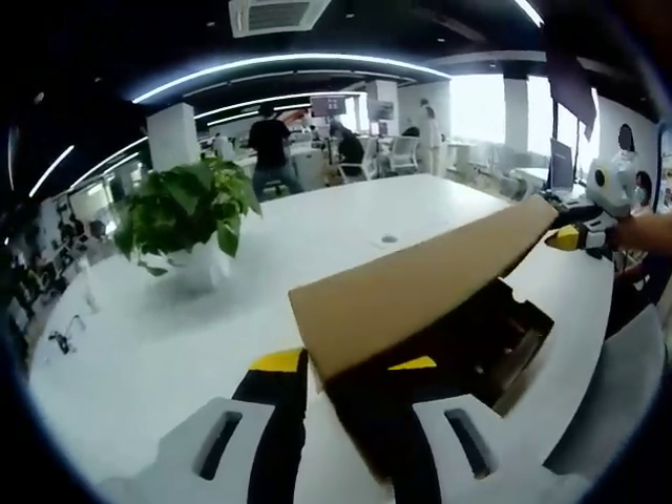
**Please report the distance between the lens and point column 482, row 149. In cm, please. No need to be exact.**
It's roughly 376 cm from the lens.

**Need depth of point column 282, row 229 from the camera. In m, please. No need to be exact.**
About 0.70 m.

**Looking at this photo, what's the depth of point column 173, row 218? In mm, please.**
Maybe 307 mm.

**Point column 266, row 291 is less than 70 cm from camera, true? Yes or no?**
Yes

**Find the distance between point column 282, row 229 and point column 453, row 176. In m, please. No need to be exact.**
Straight line: 4.50 m.

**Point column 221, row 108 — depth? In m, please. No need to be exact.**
Depth: 4.43 m.

